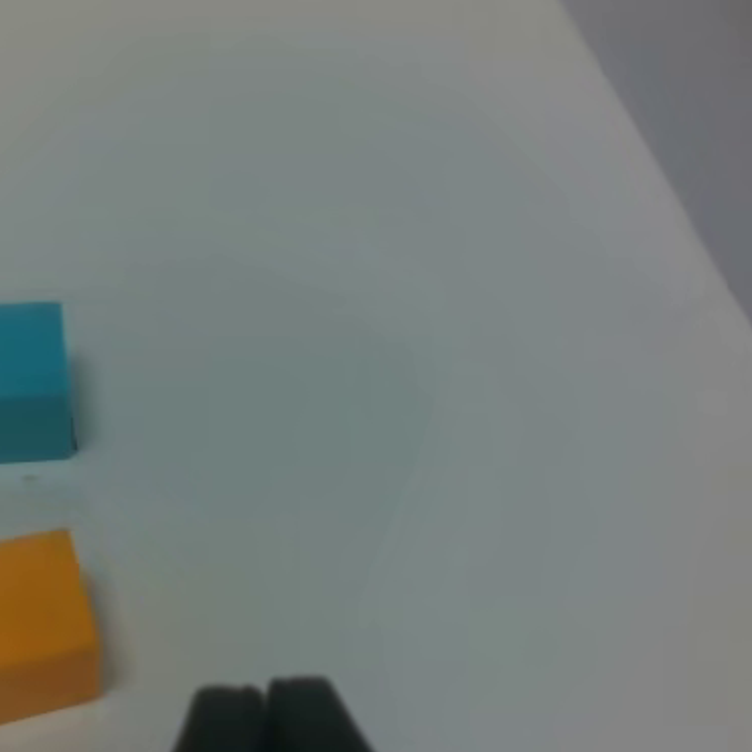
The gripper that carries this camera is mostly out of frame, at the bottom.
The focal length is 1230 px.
Does the small plain orange cube seen at (27,645) appear on the right-hand side relative to the gripper? Write 1 for yes and 0 for no. 0
How much more forward travel do the fingers need to be level with the blue cube seen at (9,363) in cm? Tell me briefly. The blue cube seen at (9,363): 29.7 cm.
Where does the blue cube seen at (9,363) sit, left or right, with respect to the gripper? Tell me briefly. Left, no doubt.
How far should the end effector advance along its axis to be level with the small plain orange cube seen at (27,645) in cm? Tell me briefly. The small plain orange cube seen at (27,645): 20.3 cm.
